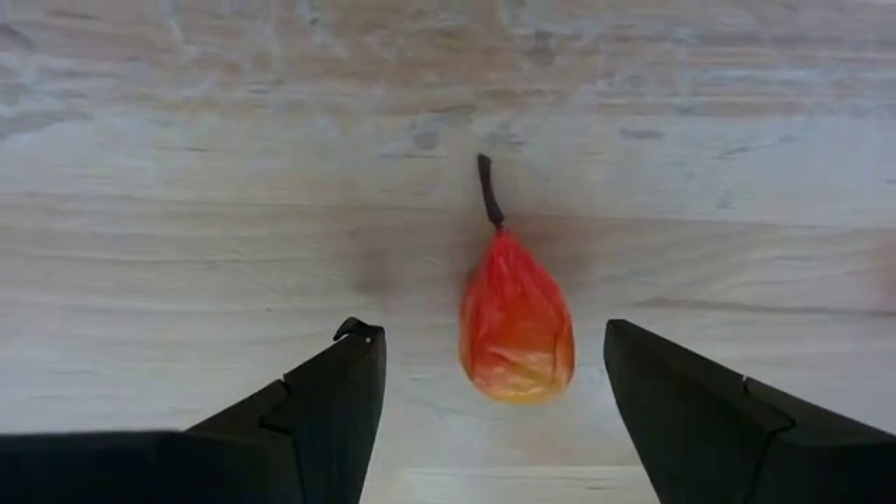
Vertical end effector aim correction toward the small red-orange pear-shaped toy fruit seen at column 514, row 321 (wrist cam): Up.
